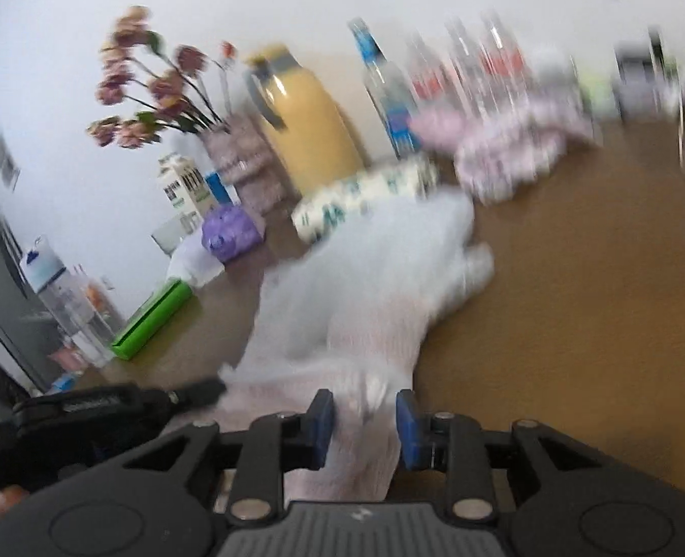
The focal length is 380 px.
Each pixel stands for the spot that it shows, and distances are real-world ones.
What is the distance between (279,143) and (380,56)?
0.832ft

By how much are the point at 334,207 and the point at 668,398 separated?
410 millimetres

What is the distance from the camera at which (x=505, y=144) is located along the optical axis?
1.350ft

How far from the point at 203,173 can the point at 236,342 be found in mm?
628

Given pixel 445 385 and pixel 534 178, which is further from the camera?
pixel 534 178

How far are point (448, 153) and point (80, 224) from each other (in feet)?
5.365

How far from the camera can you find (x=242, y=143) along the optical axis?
0.789 metres

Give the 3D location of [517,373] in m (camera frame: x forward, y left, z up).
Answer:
(0.190, -0.097, -0.052)

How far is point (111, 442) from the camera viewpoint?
0.175m

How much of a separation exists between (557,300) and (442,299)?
3.13 inches

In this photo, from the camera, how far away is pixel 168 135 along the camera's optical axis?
911 mm

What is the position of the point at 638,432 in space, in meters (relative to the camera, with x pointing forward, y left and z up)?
(0.123, -0.134, -0.067)

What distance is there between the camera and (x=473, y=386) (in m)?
0.198

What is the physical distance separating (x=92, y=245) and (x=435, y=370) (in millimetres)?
1799

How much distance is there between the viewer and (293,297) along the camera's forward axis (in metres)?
0.291

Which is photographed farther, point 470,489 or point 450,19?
point 450,19

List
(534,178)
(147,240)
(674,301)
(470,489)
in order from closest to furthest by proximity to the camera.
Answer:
(470,489)
(674,301)
(534,178)
(147,240)

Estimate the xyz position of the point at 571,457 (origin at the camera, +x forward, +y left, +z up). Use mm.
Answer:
(66, -50, -39)

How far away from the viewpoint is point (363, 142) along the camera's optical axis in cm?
77.5

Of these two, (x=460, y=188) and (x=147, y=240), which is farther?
(x=147, y=240)

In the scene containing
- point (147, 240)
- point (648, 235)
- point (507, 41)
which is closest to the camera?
point (648, 235)

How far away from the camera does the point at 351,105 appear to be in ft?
2.414

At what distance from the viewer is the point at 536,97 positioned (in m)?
0.549
